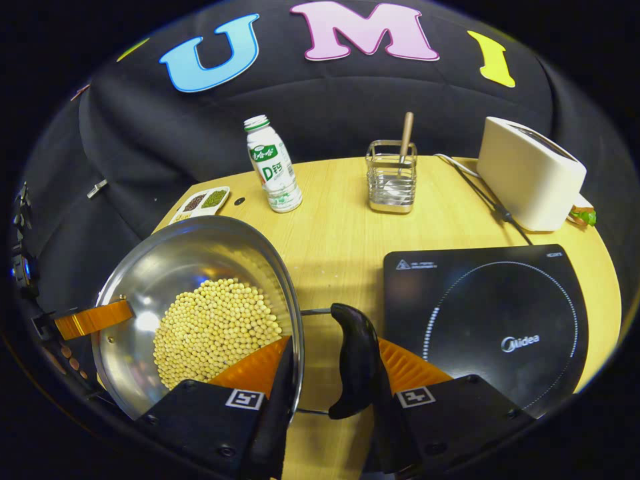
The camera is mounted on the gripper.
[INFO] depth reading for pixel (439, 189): 36 centimetres
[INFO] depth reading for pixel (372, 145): 33 centimetres
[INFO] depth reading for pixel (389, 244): 30 centimetres
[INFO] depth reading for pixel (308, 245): 32 centimetres
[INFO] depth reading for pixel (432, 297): 18 centimetres
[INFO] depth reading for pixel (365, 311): 23 centimetres
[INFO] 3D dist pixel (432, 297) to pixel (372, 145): 29 centimetres
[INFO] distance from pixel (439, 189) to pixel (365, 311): 31 centimetres
